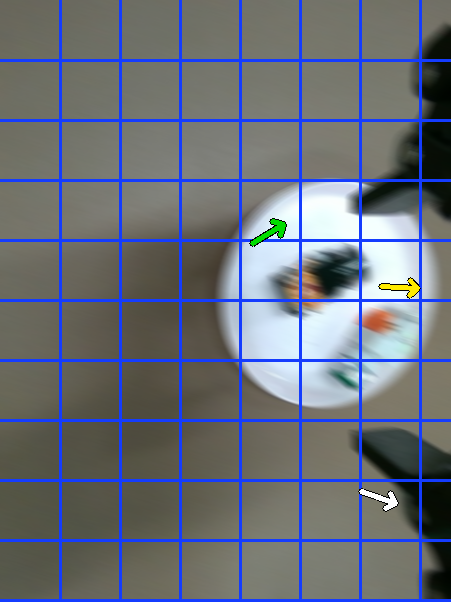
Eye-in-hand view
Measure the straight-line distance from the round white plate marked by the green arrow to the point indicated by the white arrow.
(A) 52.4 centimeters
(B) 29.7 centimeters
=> B
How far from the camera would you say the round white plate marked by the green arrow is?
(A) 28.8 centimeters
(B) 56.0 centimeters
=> A
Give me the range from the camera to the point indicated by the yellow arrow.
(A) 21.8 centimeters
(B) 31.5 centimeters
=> B
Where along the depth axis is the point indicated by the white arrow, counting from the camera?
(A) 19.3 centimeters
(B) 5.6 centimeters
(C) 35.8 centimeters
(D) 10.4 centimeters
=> C
